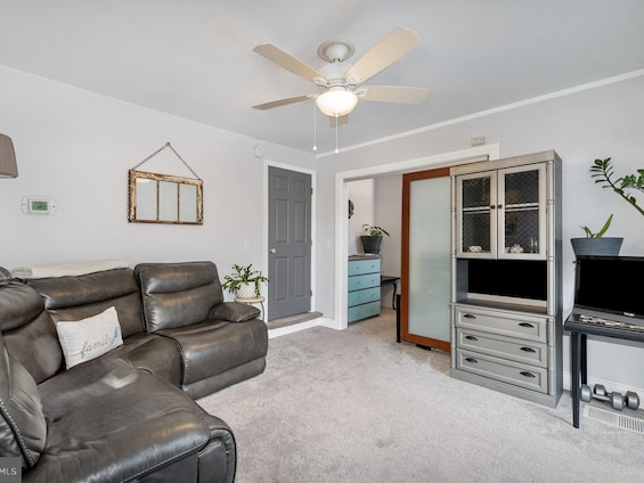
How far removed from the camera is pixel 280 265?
446cm

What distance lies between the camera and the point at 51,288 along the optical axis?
2178 millimetres

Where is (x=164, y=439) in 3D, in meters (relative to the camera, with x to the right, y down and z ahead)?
(-0.56, 0.71, 1.15)

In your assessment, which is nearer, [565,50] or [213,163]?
[565,50]

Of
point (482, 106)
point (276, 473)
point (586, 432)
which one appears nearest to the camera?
point (276, 473)

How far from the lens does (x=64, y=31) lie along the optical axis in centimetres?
195

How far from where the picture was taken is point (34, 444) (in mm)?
990

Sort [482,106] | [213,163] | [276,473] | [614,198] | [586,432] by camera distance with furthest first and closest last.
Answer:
[213,163] > [482,106] > [614,198] > [586,432] > [276,473]

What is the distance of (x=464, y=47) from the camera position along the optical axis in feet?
7.08

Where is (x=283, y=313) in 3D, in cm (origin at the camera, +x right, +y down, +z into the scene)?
(-54, 99, 446)

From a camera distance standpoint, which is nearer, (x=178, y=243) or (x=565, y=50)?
(x=565, y=50)

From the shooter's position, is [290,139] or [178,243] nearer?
[178,243]

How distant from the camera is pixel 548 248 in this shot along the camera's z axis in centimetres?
256

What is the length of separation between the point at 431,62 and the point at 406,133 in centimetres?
155

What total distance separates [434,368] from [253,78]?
10.00 feet

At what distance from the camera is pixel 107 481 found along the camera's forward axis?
986 mm

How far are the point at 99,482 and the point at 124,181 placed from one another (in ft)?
8.92

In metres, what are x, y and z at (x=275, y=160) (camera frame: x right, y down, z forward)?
(-0.63, -1.09, 4.36)

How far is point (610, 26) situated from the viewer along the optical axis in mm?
1997

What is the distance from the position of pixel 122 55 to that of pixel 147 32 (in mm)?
401

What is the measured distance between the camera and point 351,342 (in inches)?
157

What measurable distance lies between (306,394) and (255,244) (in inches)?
82.1

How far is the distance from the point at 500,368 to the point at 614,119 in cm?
214
